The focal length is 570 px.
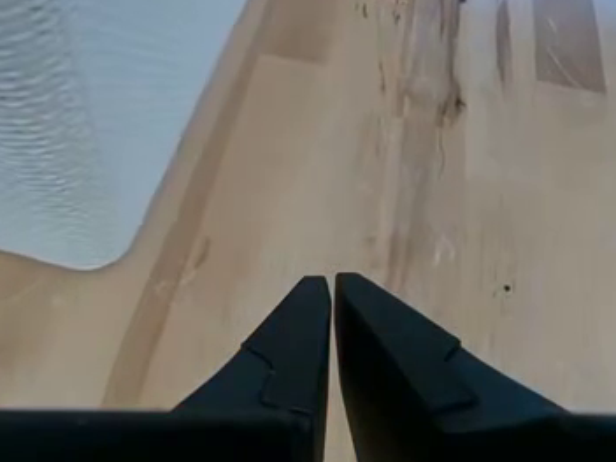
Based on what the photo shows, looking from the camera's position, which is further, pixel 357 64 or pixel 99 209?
pixel 357 64

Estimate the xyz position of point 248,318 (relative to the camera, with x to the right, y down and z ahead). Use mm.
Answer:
(-28, 40, 260)

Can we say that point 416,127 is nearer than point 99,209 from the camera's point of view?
No

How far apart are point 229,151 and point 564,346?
0.190 meters

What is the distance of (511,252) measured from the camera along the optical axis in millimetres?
291

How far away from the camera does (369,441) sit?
0.082 metres

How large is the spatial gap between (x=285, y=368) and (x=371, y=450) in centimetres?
2.2

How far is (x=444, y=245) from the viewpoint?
28.9cm

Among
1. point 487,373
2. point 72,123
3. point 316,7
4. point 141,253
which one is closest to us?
point 487,373

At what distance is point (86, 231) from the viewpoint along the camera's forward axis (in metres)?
0.235

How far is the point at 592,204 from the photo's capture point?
0.313 m

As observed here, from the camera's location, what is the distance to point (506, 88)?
0.355 m

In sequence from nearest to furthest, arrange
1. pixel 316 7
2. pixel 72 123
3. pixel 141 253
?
pixel 72 123 → pixel 141 253 → pixel 316 7

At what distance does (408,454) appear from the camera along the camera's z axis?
0.065 meters

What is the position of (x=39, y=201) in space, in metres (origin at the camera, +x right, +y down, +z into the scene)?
(-0.103, -0.011, 0.209)

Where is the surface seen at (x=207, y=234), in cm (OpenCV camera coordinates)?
(-5.0, 0.2, 28.2)

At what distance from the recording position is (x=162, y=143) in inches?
10.83

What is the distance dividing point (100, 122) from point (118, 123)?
17 mm

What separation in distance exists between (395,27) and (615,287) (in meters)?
0.207

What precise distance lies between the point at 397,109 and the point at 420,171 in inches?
1.79

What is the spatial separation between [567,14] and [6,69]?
38.2 cm

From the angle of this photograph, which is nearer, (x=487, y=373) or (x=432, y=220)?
(x=487, y=373)

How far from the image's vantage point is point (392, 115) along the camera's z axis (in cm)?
33.4
